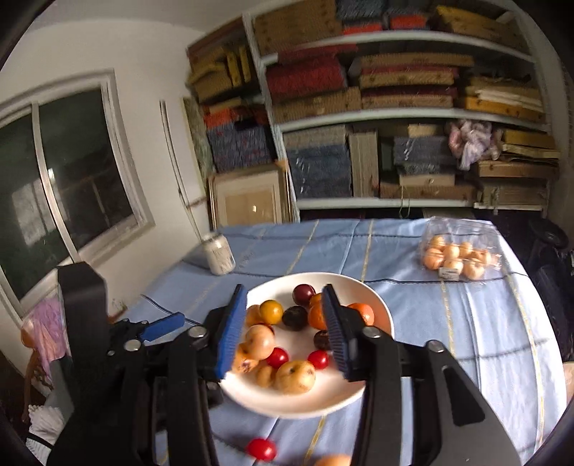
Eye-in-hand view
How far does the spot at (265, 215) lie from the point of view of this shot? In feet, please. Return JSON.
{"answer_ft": 4.7}
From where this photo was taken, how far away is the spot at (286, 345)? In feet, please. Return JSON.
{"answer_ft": 1.0}
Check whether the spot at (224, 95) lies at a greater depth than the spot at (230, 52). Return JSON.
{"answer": true}
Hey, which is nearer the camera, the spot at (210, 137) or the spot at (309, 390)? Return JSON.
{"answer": "spot at (309, 390)"}
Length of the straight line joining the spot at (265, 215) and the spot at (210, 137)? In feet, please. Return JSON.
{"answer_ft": 2.6}
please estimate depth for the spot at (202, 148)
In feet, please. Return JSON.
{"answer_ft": 5.1}
